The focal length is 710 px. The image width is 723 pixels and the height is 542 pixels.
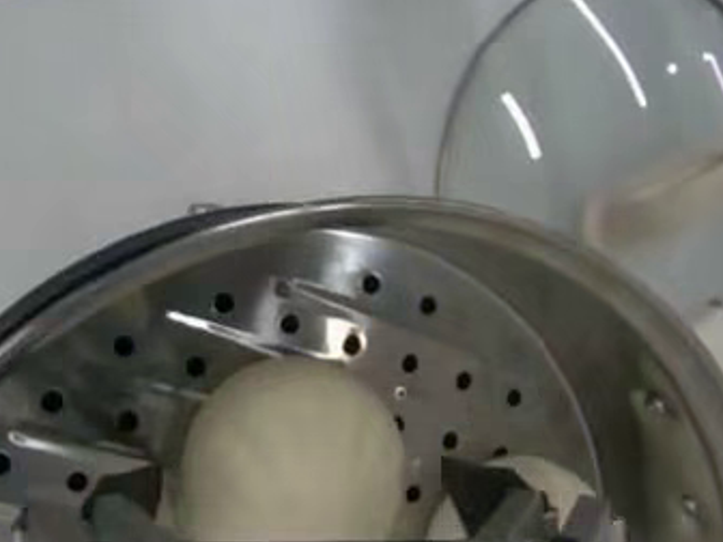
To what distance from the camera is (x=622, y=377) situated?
0.27 metres

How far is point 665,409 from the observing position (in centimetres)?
25.4

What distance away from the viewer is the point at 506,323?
11.18 inches

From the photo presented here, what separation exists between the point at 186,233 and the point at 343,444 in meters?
0.10

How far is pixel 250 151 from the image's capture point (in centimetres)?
39.2

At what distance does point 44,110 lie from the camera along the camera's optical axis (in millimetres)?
345

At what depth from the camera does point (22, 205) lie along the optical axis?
340mm

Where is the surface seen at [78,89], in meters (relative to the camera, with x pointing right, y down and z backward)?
(-0.145, -0.093, -0.352)

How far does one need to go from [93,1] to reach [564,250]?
279 millimetres

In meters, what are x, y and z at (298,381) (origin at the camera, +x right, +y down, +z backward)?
(-0.022, 0.038, -0.241)

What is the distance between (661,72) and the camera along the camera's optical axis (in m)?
0.51

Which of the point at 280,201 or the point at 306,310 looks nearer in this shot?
the point at 306,310

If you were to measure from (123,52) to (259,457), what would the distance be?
0.24 metres

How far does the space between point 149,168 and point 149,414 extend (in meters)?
0.18

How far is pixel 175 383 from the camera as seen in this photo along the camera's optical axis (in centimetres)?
22.9

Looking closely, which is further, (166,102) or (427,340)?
(166,102)

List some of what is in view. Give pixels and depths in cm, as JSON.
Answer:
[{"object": "tray", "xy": [76, 390], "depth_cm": 21.4}]

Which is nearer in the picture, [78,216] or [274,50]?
[78,216]
